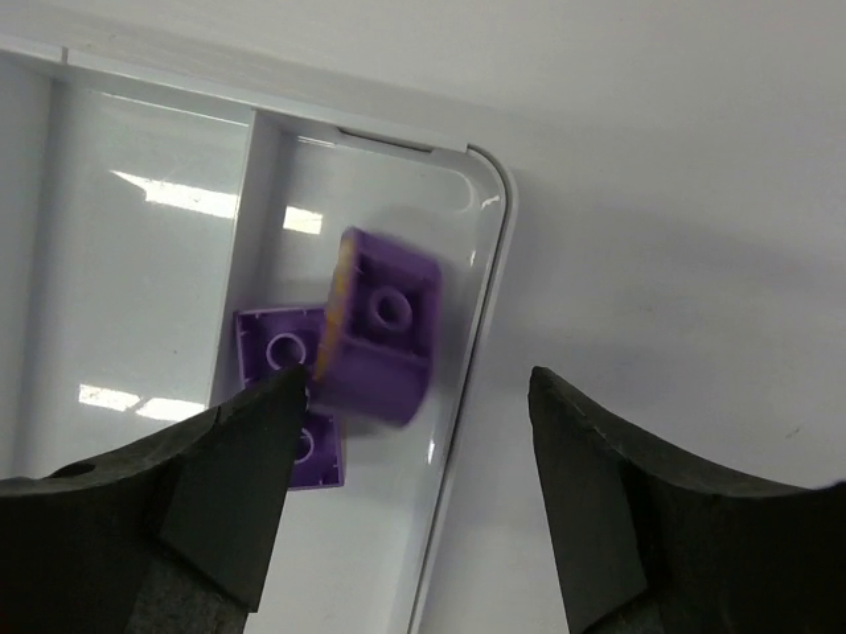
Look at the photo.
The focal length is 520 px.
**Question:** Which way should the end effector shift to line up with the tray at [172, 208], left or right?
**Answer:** Left.

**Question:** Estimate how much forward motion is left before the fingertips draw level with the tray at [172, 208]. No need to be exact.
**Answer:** Approx. 3 in.

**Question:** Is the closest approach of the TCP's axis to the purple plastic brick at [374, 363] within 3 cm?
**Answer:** Yes.

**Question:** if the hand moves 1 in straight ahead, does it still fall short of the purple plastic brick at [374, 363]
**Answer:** No.

